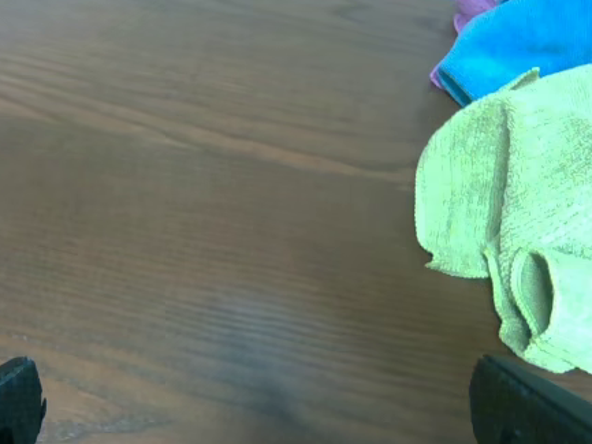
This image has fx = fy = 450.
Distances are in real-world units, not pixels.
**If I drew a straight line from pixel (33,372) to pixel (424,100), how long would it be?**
~37.1 cm.

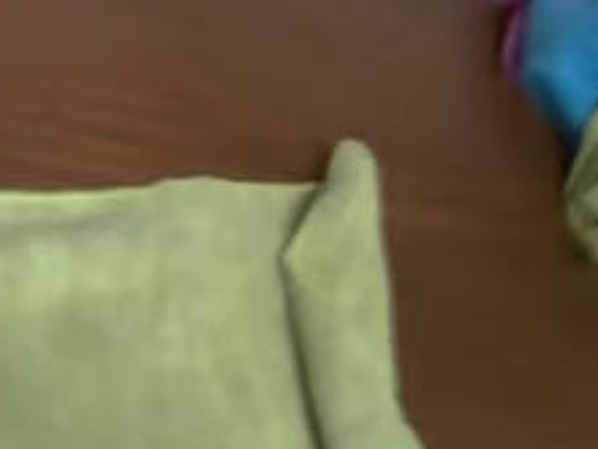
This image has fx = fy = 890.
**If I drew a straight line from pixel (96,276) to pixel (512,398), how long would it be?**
~22.6 cm.

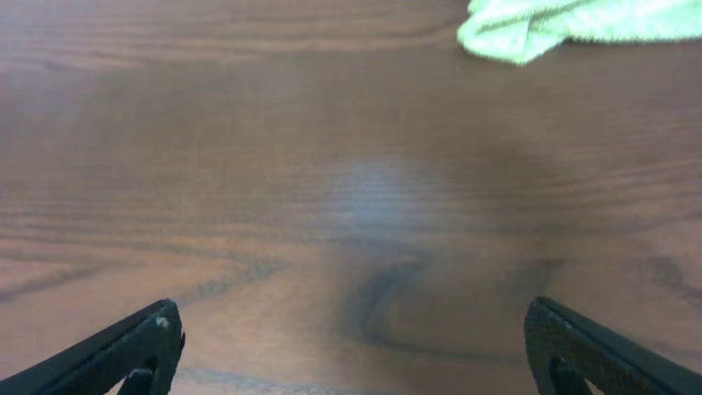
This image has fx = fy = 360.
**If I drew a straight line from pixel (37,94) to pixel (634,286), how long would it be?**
~44.6 cm.

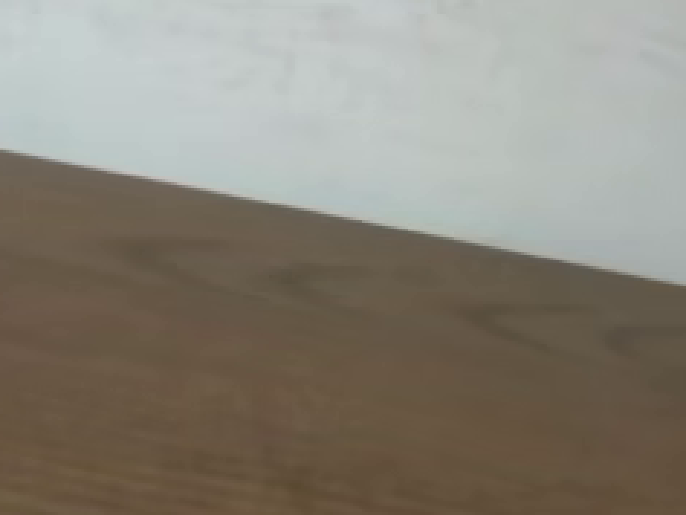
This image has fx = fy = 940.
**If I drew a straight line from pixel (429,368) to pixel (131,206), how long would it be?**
~21.1 cm.

